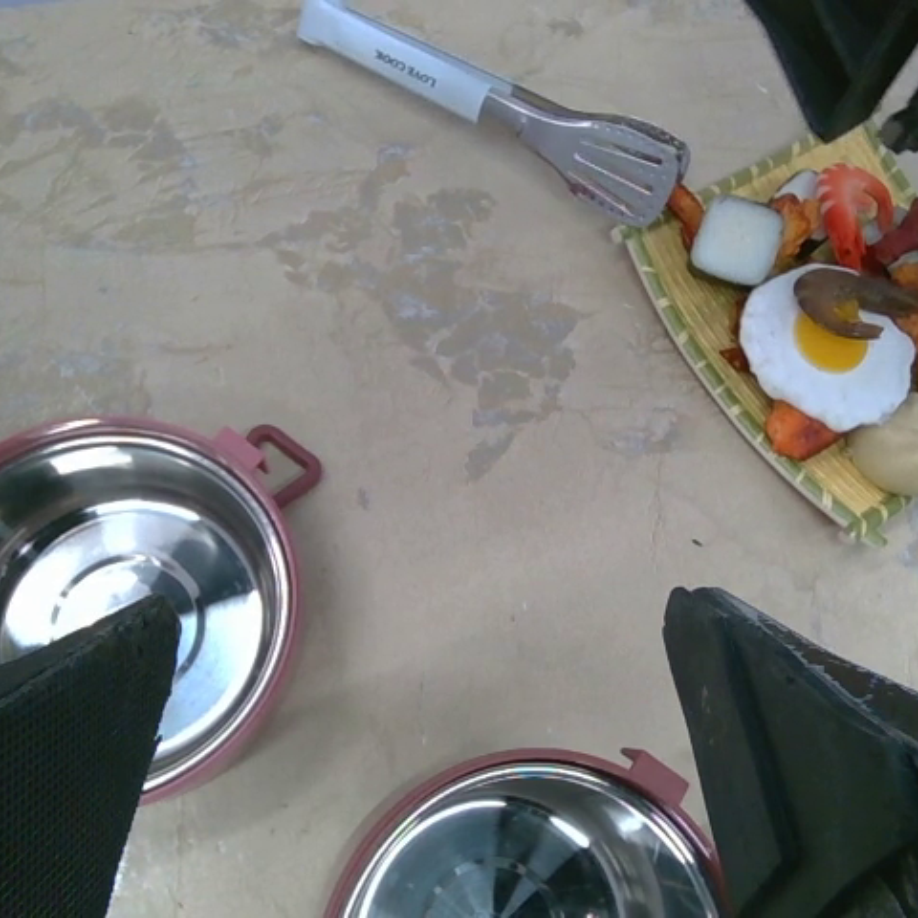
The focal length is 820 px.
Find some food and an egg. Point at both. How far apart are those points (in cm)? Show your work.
Food: at (911, 448), depth ~ 41.1 cm
Egg: at (842, 377), depth ~ 41.4 cm
Difference across the image ~ 4.9 cm
Depth difference = 41.4 - 41.1 = 0.3 cm
Straight-line distance = sqrt(difference across the image**2 + depth difference**2) = sqrt(4.9**2 + 0.3**2) = 4.9 cm
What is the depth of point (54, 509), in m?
0.34
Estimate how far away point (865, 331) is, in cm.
40.8
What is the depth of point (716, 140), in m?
0.52
